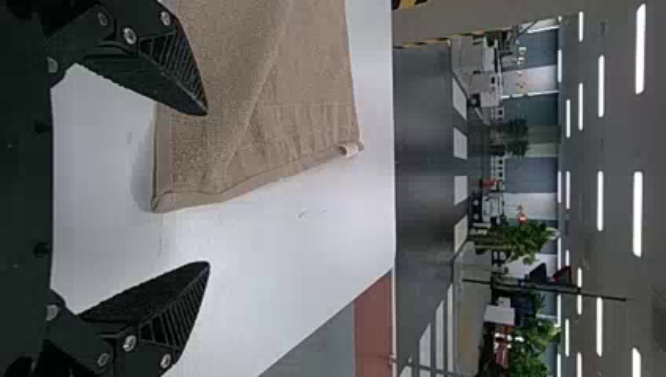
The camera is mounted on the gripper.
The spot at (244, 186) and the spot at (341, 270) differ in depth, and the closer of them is the spot at (244, 186).
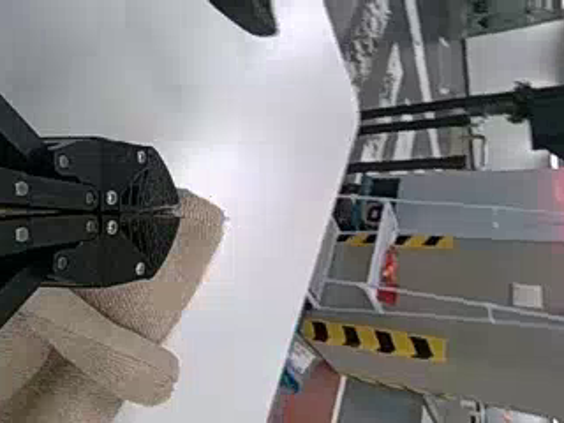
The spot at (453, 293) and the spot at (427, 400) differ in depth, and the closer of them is the spot at (453, 293).
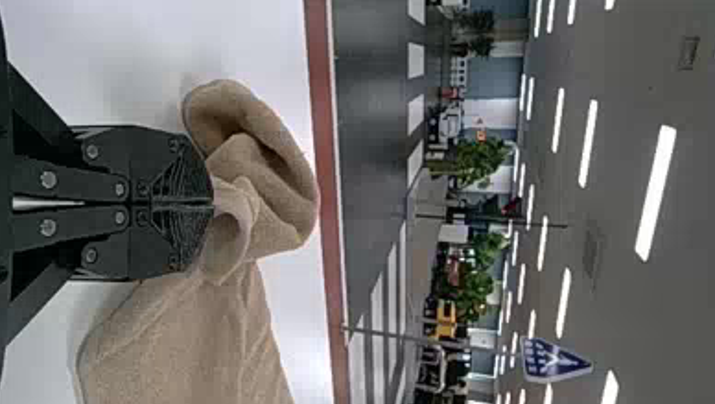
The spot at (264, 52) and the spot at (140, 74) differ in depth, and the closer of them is the spot at (140, 74).
